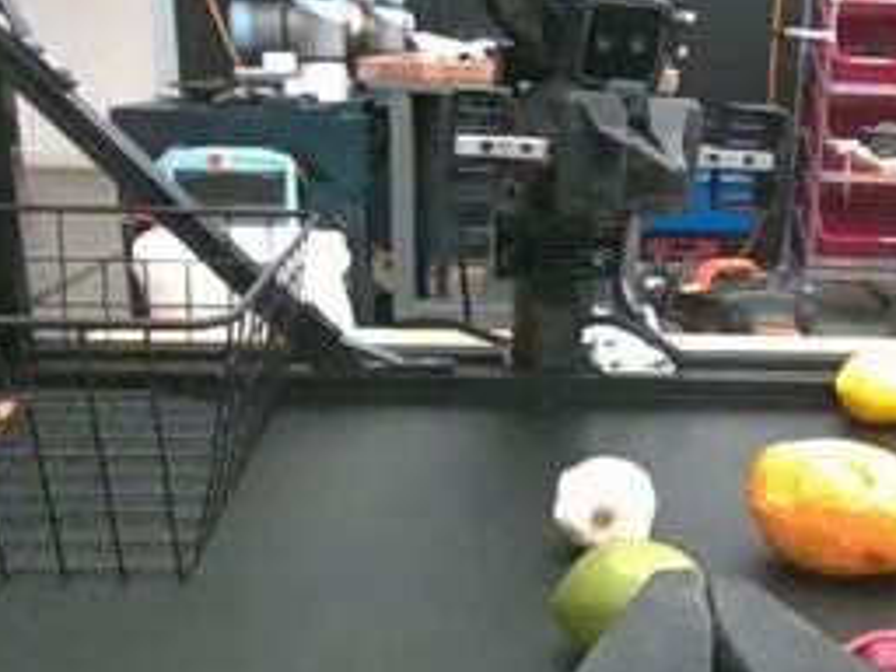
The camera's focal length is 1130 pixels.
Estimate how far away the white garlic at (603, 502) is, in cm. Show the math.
True size ≈ 4.8 cm
Edge pixels: (554, 502), (656, 502)
Size in pixels = 656 - 554 = 102 px
Distance = focal length * true size / size in pixels = 1130 * 4.8 / 102 = 53.2 cm
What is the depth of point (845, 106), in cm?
420.8
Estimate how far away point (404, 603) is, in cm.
49.3
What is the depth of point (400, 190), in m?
2.836
